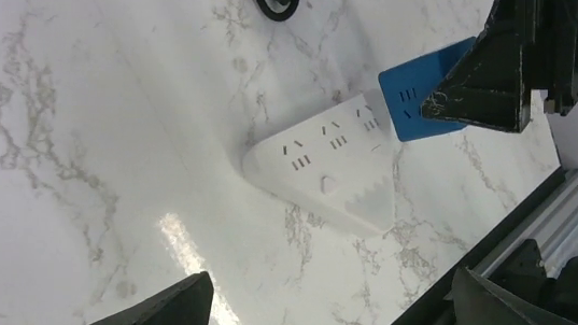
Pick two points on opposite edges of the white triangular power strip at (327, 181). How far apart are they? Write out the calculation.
True span ~ 10.4 cm
Edges: (300, 123), (352, 231)
Span in pixels = sqrt((352 - 300)**2 + (231 - 123)**2) = 120 px
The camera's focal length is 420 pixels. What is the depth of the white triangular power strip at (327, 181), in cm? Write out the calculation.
Distance = focal length * true span / span in pixels = 420 * 10.4 / 120 = 36.4 cm
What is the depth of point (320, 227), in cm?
38.3
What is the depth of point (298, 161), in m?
0.333
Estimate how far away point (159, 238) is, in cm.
30.3
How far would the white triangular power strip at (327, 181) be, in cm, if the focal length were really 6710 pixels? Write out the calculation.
Distance = focal length * true span / span in pixels = 6710 * 10.4 / 120 = 581.5 cm
